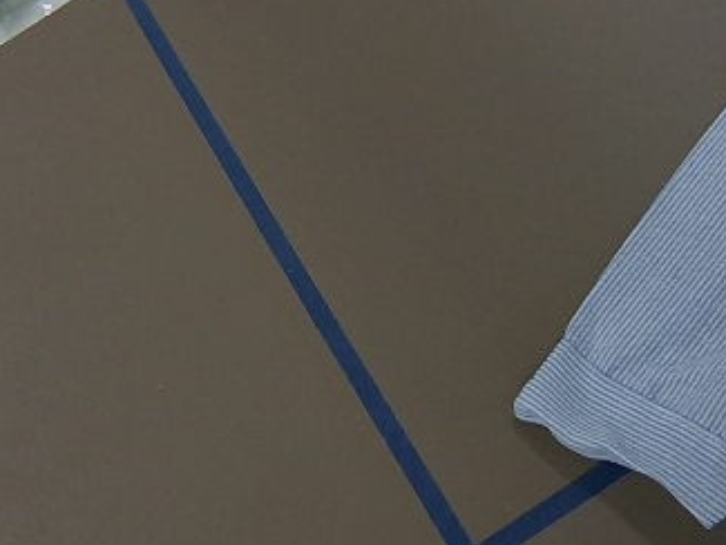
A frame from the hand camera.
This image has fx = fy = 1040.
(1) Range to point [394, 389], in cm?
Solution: approx. 48.0 centimetres
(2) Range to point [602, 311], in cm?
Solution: approx. 46.7 centimetres
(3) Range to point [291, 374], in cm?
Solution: approx. 49.6 centimetres
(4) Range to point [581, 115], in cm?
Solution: approx. 50.6 centimetres
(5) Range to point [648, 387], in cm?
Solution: approx. 44.5 centimetres
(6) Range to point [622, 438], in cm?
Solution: approx. 43.7 centimetres
